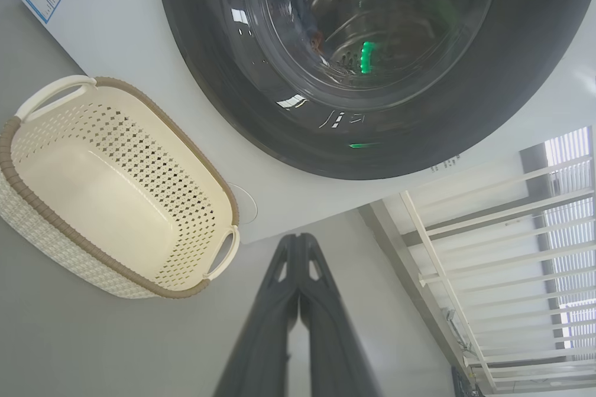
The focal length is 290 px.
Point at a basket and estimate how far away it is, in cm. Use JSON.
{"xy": [122, 139], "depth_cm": 44.6}
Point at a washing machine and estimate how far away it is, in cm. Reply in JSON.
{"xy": [122, 38], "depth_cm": 40.6}
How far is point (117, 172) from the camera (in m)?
0.475
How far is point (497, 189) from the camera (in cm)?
139.3
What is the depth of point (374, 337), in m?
1.110
